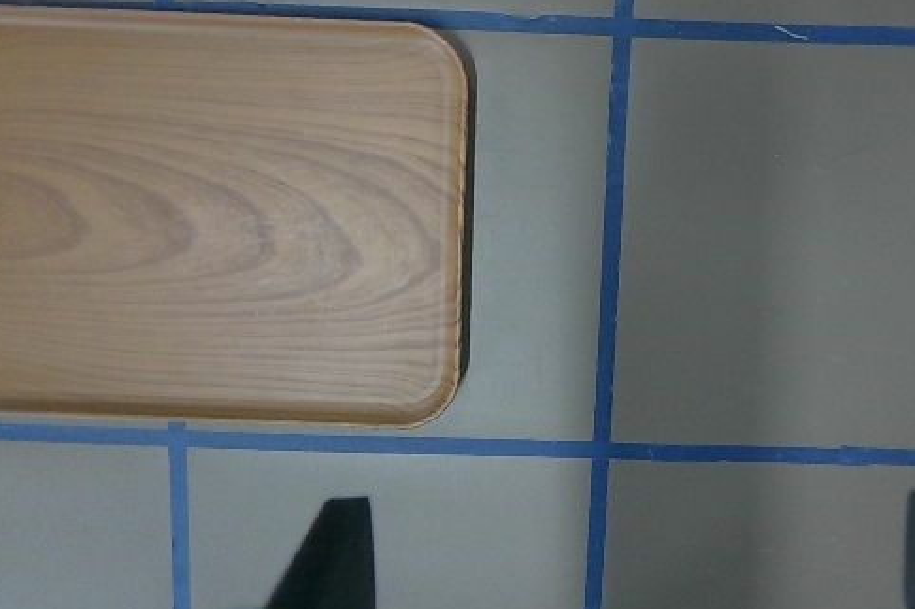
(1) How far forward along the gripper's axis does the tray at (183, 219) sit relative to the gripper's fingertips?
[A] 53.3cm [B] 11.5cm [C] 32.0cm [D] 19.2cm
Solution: [C] 32.0cm
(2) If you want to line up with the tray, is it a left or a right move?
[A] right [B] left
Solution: [B] left
